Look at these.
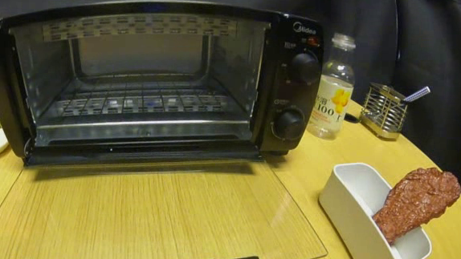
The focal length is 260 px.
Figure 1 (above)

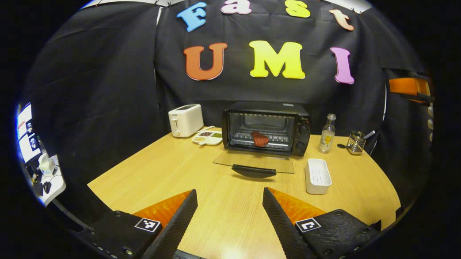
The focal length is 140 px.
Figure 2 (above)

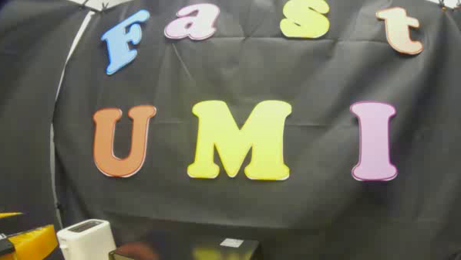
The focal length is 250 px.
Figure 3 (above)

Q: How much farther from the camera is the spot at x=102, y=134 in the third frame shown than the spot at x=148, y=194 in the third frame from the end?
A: 77.7 cm
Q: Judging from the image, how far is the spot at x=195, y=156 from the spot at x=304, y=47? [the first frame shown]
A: 17.5 cm
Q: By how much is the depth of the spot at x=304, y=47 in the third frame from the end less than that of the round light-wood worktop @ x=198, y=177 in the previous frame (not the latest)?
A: 19.2 cm
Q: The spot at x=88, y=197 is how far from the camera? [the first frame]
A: 21.4 cm
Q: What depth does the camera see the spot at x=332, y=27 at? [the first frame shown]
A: 68.3 cm
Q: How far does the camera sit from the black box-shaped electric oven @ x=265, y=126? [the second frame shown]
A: 71.8 cm
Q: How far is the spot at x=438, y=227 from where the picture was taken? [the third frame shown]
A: 59.3 cm
